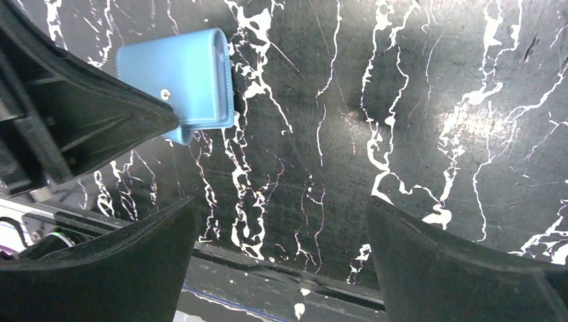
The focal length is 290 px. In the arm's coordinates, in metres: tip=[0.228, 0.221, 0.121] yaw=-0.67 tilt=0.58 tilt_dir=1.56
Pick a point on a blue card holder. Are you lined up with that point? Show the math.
Blue card holder: at (176, 67)
Going straight down, the gripper lands at: (328, 137)
Offset right in the picture ~ -0.118 m
Offset up in the picture ~ 0.054 m
Picture right, in the arm's axes = (cos(yaw), sin(yaw)) = (cos(-0.67), sin(-0.67)) = (0.784, -0.621)
Picture up, in the arm's axes = (-sin(yaw), cos(yaw)) = (0.621, 0.784)
Move = offset right * picture right + offset up * picture up = -0.118 * (0.784, -0.621) + 0.054 * (0.621, 0.784) = (-0.059, 0.116) m
New position = tip + move = (0.228, 0.221) + (-0.059, 0.116) = (0.169, 0.337) m
Distance to move = sqrt((-0.059)**2 + 0.116**2) = 0.130 m
Lined up (within 0.02 m)? 0.130 >= 0.02, so no
